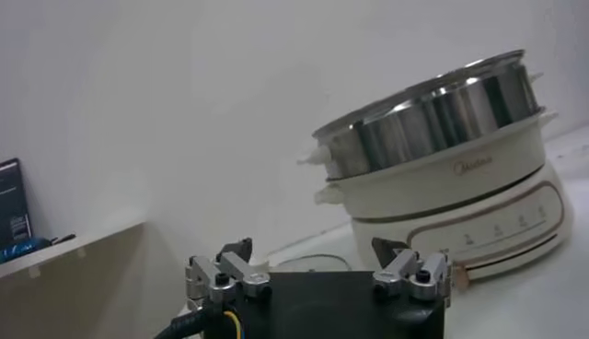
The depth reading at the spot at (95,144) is 0.741 m.
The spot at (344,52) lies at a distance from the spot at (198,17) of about 0.373 m.
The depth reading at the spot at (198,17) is 0.740 m.
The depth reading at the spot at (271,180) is 0.773 m.
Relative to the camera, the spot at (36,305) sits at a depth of 0.736 m.
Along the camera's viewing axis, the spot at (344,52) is 0.770 m out.
